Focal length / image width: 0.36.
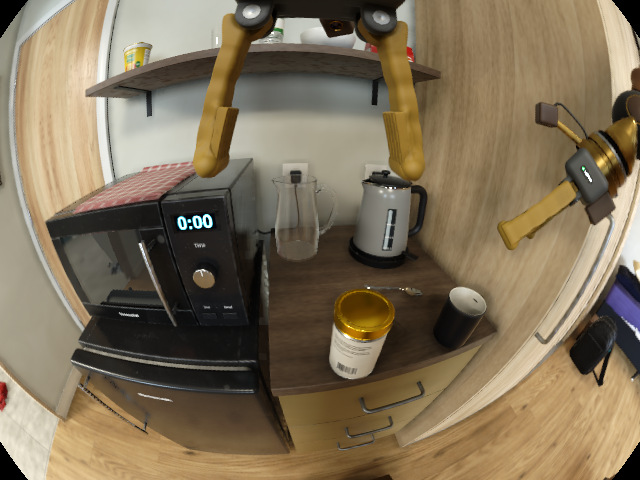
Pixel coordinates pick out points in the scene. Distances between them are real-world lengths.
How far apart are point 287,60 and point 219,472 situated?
1.553 meters

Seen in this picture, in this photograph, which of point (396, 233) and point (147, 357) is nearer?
point (147, 357)

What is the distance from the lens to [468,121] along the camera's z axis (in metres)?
0.430

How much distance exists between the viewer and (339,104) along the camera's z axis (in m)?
0.634

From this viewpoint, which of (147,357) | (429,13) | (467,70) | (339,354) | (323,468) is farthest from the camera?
(323,468)

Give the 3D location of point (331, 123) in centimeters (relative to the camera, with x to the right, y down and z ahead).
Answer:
(3.7, -37.1, 66.1)

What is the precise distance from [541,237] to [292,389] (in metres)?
0.510

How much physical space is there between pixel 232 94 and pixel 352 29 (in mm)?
123

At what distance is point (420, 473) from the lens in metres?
0.581

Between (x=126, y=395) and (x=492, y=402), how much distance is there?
5.573 ft

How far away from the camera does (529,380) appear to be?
873 millimetres

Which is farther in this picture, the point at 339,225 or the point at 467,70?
the point at 339,225

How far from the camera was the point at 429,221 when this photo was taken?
25.93 inches

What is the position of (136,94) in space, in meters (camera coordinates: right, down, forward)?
(-0.598, -0.474, 0.461)

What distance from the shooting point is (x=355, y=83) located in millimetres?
605

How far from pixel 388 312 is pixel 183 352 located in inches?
15.56

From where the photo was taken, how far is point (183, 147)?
23.83 inches

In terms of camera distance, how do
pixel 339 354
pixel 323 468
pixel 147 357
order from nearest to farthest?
pixel 339 354
pixel 147 357
pixel 323 468

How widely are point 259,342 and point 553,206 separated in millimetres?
518

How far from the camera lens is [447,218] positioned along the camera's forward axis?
57.1cm

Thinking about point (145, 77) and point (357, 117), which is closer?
point (145, 77)

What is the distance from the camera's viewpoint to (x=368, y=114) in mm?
662

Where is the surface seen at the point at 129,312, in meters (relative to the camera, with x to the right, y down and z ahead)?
(-0.429, 0.163, 0.368)
